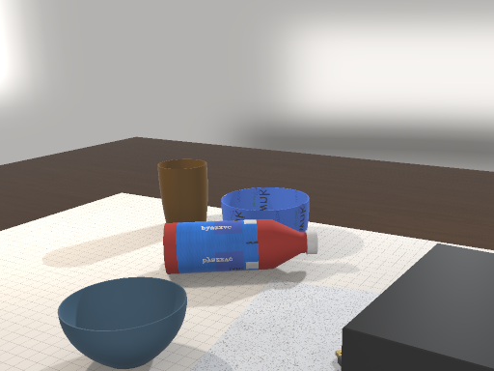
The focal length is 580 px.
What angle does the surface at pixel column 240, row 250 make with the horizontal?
82°
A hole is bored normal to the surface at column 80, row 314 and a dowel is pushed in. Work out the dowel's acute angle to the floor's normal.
68°
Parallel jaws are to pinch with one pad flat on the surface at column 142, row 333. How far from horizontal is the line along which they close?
7°
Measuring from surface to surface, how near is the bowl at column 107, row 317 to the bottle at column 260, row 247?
11.3 centimeters
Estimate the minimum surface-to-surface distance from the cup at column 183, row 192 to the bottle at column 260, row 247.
12.5 centimeters
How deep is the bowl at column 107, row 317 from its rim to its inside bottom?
5.2 centimeters
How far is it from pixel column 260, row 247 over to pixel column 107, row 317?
20.3 centimeters
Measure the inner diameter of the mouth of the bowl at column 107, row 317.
10.7 centimeters
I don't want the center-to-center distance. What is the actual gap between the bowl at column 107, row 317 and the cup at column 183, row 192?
29.8 centimeters
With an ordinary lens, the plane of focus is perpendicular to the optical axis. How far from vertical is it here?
14°
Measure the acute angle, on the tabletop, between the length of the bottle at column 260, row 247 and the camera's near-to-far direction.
89°
